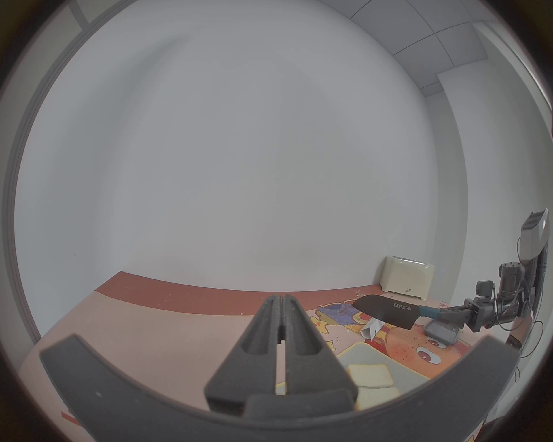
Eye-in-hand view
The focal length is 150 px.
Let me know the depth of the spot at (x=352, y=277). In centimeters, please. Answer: 56.7
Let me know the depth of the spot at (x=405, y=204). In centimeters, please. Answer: 71.9
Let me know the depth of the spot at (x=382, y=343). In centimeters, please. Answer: 22.7
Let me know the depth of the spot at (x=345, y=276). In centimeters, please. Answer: 55.1
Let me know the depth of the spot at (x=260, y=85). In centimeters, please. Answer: 38.1
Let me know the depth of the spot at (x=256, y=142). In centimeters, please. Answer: 39.3
